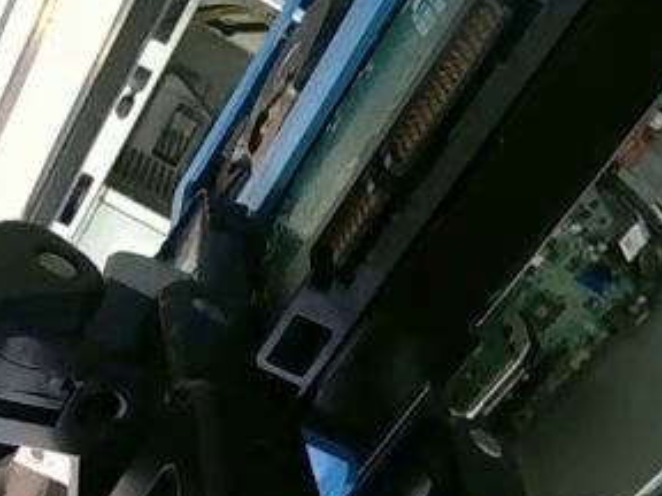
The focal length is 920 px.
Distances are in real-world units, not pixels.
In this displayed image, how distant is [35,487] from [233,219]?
22.73 inches

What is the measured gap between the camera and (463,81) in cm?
11.6

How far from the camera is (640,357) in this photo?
0.57m

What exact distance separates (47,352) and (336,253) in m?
0.04

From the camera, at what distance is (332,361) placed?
129mm

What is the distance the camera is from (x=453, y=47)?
11.7cm

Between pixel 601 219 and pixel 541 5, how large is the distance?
480 mm

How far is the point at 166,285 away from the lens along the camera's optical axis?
121 millimetres

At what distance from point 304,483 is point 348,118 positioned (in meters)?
0.07

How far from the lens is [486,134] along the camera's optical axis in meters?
0.12

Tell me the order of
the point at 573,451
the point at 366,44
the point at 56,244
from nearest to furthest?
the point at 56,244 → the point at 366,44 → the point at 573,451

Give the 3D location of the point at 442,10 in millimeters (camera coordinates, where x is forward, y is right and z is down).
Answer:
(124, 14, -31)

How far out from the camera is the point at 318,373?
0.13 m

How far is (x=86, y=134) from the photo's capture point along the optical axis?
1.239 feet

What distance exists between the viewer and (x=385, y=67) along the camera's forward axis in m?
0.14

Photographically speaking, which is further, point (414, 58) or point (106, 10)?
point (106, 10)

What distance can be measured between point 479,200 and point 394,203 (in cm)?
1.1

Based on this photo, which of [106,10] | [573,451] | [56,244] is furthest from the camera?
[573,451]

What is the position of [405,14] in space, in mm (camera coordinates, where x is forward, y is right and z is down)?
(141, 11, -34)

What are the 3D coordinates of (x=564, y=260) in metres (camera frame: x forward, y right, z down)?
(0.583, 0.143, 0.009)

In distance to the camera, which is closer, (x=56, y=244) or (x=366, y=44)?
(x=56, y=244)

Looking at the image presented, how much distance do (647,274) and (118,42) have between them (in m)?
0.33
